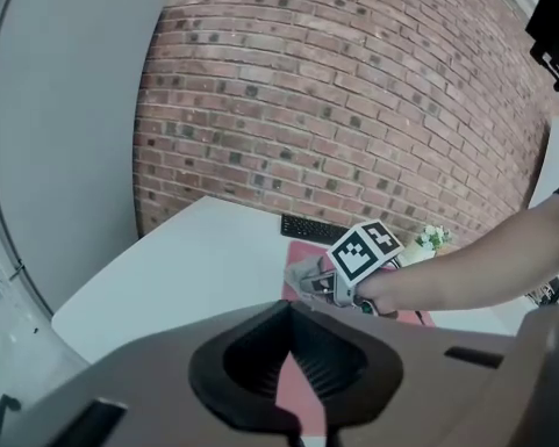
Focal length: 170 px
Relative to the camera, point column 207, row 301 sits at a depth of 27.4 cm.
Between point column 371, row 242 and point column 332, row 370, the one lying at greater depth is point column 371, row 242.
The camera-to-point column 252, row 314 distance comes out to 9.1 cm.
